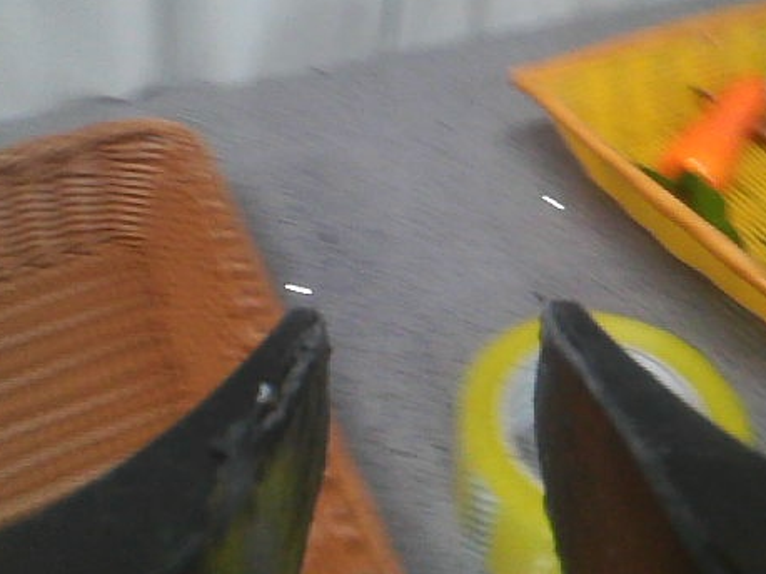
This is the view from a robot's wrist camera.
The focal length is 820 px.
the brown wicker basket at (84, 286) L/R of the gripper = left
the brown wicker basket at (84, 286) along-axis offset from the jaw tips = 268 mm
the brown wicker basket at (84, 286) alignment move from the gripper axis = left by 168 mm and down by 126 mm
